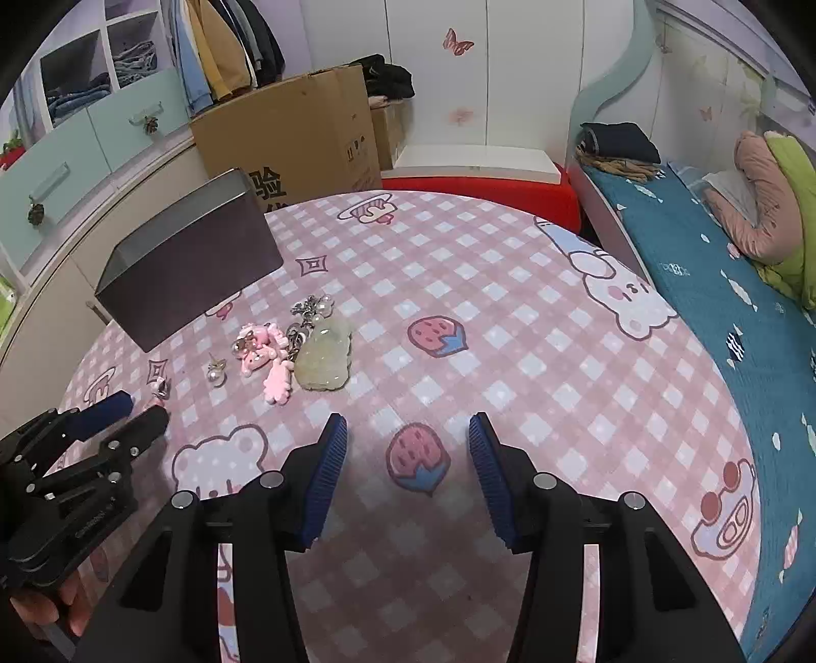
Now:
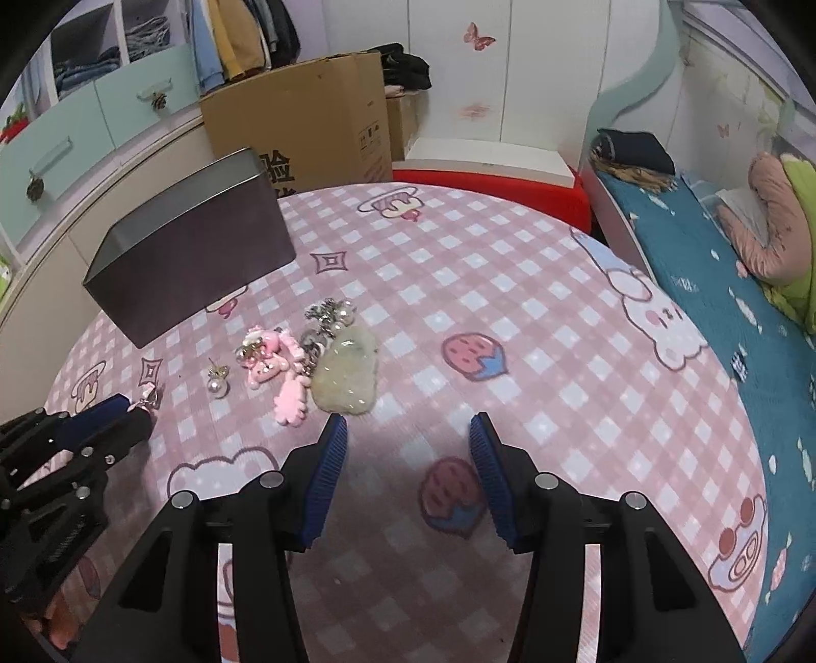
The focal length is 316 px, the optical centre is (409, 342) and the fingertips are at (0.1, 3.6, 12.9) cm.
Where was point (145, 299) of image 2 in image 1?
[149, 309]
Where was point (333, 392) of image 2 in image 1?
[313, 372]
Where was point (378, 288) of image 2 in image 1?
[354, 284]
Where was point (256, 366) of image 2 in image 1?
[248, 356]
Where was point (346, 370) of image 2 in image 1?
[323, 353]
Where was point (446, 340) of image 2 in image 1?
[412, 324]
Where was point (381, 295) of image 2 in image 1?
[357, 290]
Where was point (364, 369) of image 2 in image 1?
[339, 352]
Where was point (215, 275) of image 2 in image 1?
[212, 283]
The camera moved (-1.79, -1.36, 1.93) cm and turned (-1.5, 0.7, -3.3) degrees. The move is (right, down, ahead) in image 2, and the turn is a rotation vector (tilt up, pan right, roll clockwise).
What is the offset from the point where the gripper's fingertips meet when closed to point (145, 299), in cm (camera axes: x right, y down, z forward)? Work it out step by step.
In image 1: (149, 309)
Lens distortion: too large to triangulate
Depth by eye ≈ 14.8 cm
Right of the camera ≈ -17.0 cm
Down from the camera ≈ -2.8 cm
Offset = (right, down, depth) - fingertips = (-17.0, -2.8, 14.8) - (0.1, 3.6, 12.9) = (-17.1, -6.4, 1.9) cm
Between the fingers? no
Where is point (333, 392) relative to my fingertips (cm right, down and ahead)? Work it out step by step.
In image 1: (313, 372)
Lens distortion: small
Corrected for the turn = (313, 372) rotated by (1.5, -0.7, 3.3) degrees = (308, 358)
Parallax in y = 358 - 392 = -34 px
Pixels from centre = 358 - 342 = 16 px
Depth = (focal length · move down - pixels from centre · move ahead) / parallax = (316 · (-1.36) - 16 · 1.93) / (-34) = (-429.76 - 30.88) / (-34) = -460.64 / (-34) = 13.5 cm
Right of the camera = (x - centre x) · depth / focal length = (333 - 409) · 13.5 / 316 = -3.2 cm
Down from the camera = (y - centre y) · depth / focal length = (392 - 342) · 13.5 / 316 = 2.1 cm
Offset = (right, down, depth) - fingertips = (-3.2, 2.1, 13.5) - (0.1, 3.6, 12.9) = (-3.3, -1.5, 0.6) cm
Between the fingers? maybe
